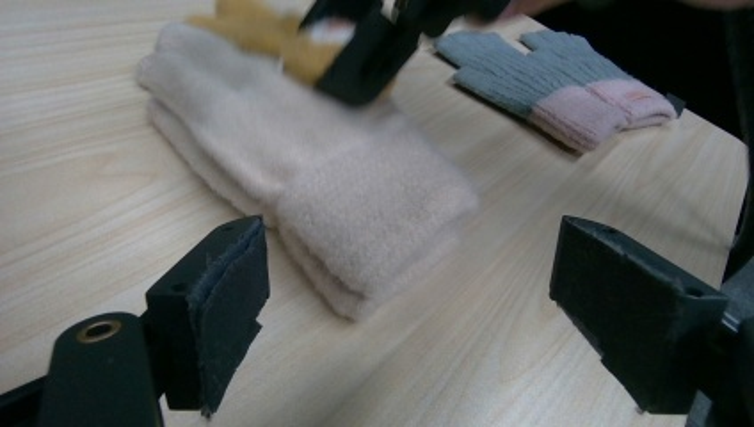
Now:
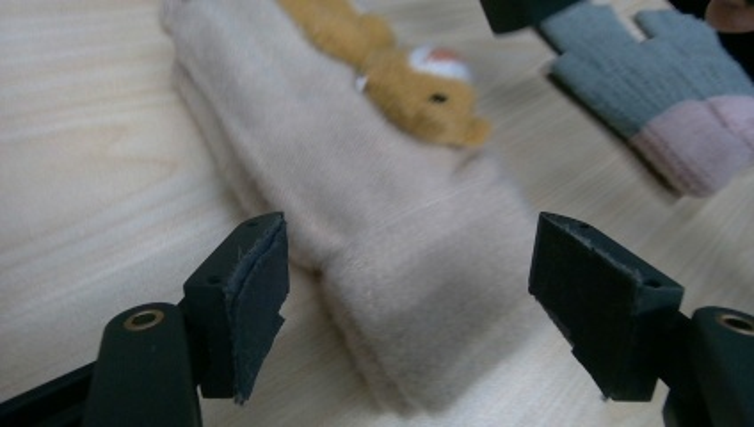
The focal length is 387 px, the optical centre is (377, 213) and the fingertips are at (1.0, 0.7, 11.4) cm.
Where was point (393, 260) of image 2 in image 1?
[322, 190]
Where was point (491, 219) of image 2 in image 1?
[401, 153]
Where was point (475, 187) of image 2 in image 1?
[387, 133]
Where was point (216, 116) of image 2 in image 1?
[183, 125]
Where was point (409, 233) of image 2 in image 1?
[334, 170]
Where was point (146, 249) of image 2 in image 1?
[137, 233]
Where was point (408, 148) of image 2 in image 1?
[325, 109]
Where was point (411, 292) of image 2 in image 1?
[339, 209]
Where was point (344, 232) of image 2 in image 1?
[283, 178]
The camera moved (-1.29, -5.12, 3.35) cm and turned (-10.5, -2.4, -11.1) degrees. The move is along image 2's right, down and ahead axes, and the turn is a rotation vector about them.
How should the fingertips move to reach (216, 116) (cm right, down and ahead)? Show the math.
Match in image 1: (183, 125)
Lens distortion: small
Without the rotation = (183, 125) rotated by (10.5, 2.4, 11.1) degrees = (219, 12)
Shift in y = 12 - 116 = -104 px
Pixels from centre = 12 - 213 = -201 px
Depth = (focal length * move down - pixels from centre * move ahead) / shift = (387 * (-5.12) - (-201) * 3.35) / (-104) = (-1981.44 - (-673.35)) / (-104) = -1308.09 / (-104) = 12.6 cm
Right of the camera = (x - centre x) * depth / focal length = (216 - 377) * 12.6 / 387 = -5.2 cm
Down from the camera = (y - centre y) * depth / focal length = (116 - 213) * 12.6 / 387 = -3.2 cm
Offset = (right, down, depth) - fingertips = (-5.2, -3.2, 12.6) - (1.0, 0.7, 11.4) = (-6.2, -3.9, 1.2) cm
Would closing now pinch that exact spot? no
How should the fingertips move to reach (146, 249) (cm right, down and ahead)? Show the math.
Match in image 1: (137, 233)
Lens distortion: small
Without the rotation = (137, 233) rotated by (10.5, 2.4, 11.1) degrees = (162, 118)
Shift in y = 118 - 249 = -131 px
Pixels from centre = 118 - 213 = -95 px
Depth = (focal length * move down - pixels from centre * move ahead) / shift = (387 * (-5.12) - (-95) * 3.35) / (-131) = (-1981.44 - (-318.25)) / (-131) = -1663.19 / (-131) = 12.7 cm
Right of the camera = (x - centre x) * depth / focal length = (146 - 377) * 12.7 / 387 = -7.6 cm
Down from the camera = (y - centre y) * depth / focal length = (249 - 213) * 12.7 / 387 = 1.2 cm
Offset = (right, down, depth) - fingertips = (-7.6, 1.2, 12.7) - (1.0, 0.7, 11.4) = (-8.6, 0.5, 1.3) cm
Would closing now pinch that exact spot? no
